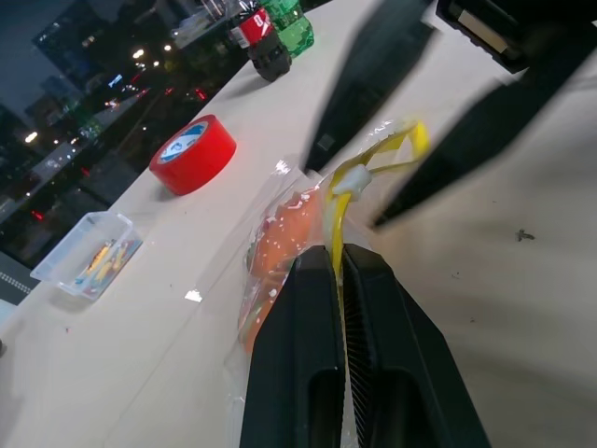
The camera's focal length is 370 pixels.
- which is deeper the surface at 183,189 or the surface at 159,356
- The surface at 183,189
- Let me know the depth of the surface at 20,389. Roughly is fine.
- 362 millimetres
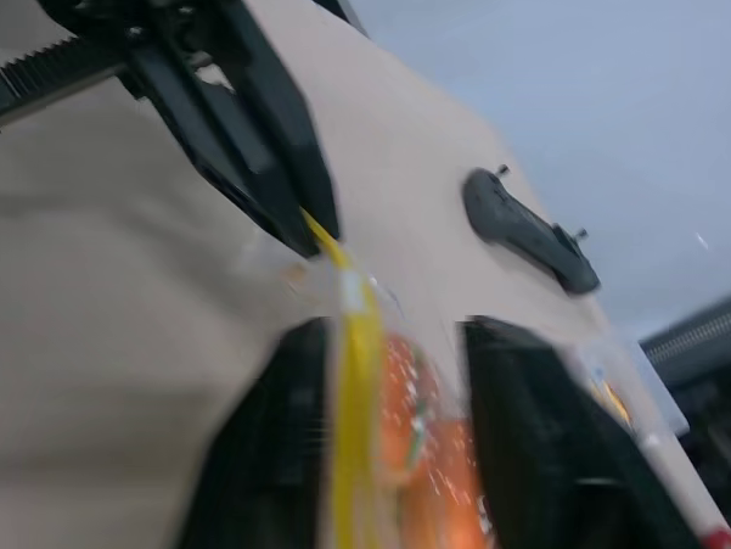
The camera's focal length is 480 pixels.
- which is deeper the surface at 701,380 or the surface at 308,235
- The surface at 701,380
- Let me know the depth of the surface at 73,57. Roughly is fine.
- 137 millimetres
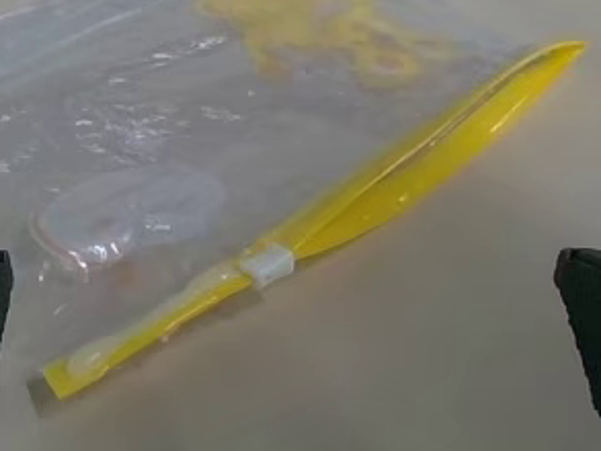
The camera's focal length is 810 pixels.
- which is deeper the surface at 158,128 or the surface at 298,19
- The surface at 298,19
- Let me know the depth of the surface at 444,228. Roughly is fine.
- 217 millimetres
